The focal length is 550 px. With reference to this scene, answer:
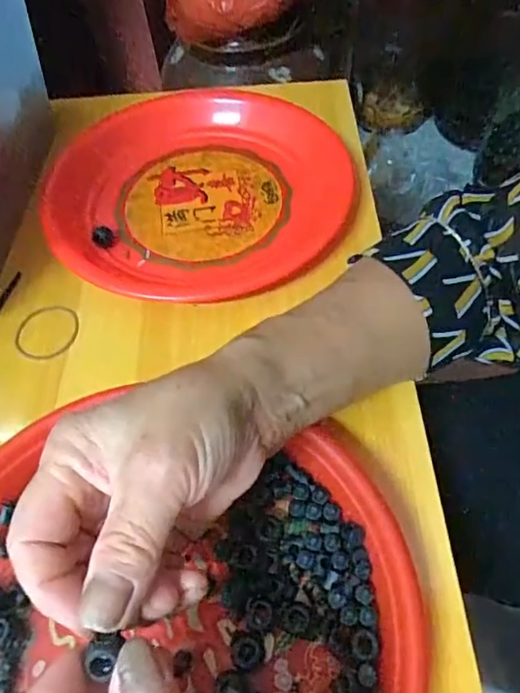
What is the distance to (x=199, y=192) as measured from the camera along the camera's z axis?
1.425 ft

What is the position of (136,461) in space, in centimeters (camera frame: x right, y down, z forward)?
(-4.3, 4.0, 19.3)

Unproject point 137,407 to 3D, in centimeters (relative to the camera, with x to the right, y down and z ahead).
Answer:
(-4.5, 2.3, 20.3)

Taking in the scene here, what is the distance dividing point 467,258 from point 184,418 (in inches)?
7.66

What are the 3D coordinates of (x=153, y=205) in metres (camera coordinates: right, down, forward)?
(-0.083, -0.110, 0.429)

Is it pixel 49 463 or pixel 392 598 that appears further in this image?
pixel 392 598

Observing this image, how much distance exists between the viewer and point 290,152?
1.475 ft

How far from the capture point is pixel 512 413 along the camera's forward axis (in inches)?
14.63

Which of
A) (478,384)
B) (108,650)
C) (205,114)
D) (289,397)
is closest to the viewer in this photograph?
(108,650)

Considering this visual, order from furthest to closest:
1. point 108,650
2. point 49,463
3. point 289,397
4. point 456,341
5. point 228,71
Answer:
point 228,71
point 456,341
point 289,397
point 49,463
point 108,650

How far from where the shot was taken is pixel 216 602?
0.880ft

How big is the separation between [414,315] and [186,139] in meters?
0.283

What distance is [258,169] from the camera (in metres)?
0.450

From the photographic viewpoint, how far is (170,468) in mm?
189

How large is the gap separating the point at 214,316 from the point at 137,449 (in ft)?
0.637

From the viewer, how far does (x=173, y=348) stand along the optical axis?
0.378m

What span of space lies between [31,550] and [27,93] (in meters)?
0.366

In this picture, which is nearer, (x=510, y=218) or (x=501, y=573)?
(x=510, y=218)

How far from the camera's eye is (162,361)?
14.87 inches

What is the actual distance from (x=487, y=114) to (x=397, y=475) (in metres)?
0.966

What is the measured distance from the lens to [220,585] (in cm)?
27.1

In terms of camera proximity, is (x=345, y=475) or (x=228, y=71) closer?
(x=345, y=475)

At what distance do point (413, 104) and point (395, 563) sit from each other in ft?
3.732
